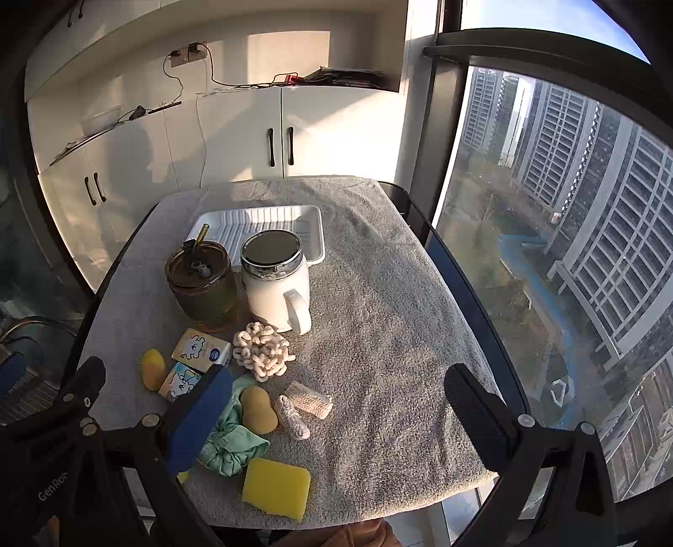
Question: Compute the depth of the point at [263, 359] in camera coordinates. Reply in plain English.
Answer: 287 millimeters, roughly.

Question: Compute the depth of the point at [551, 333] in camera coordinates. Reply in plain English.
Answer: 551 millimeters, roughly.

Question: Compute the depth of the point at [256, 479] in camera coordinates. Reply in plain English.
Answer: 198 millimeters, roughly.

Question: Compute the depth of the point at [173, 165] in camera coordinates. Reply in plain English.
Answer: 664 millimeters, roughly.

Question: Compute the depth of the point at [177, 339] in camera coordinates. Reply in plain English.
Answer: 330 millimeters, roughly.

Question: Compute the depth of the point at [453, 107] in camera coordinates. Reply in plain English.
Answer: 661 millimeters, roughly.

